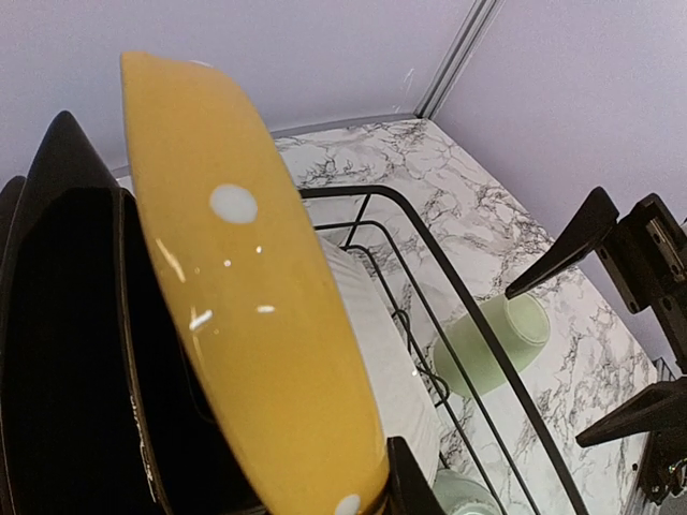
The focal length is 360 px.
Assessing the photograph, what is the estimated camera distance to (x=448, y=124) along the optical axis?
72.7cm

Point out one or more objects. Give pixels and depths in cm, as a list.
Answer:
- yellow plate (246, 322): 5.1 cm

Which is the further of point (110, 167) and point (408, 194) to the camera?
point (408, 194)

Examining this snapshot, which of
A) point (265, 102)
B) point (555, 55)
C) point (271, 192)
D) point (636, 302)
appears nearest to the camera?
point (271, 192)

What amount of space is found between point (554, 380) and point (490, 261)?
188 millimetres

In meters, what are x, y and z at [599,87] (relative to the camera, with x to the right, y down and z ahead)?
(0.427, -0.304, 0.468)

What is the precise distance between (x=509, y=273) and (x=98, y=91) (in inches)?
22.34

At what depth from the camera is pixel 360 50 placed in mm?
495

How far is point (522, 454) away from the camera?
0.32 m

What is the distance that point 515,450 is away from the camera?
319mm

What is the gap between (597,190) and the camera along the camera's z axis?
15.8 cm

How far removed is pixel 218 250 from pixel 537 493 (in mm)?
405

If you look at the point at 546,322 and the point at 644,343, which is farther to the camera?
the point at 644,343

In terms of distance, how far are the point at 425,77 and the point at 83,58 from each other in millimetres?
602

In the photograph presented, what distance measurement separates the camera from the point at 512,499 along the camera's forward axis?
28.3 centimetres

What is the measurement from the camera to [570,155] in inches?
21.85

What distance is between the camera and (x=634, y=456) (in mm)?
363

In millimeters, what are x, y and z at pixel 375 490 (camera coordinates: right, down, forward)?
(5, 46, 64)
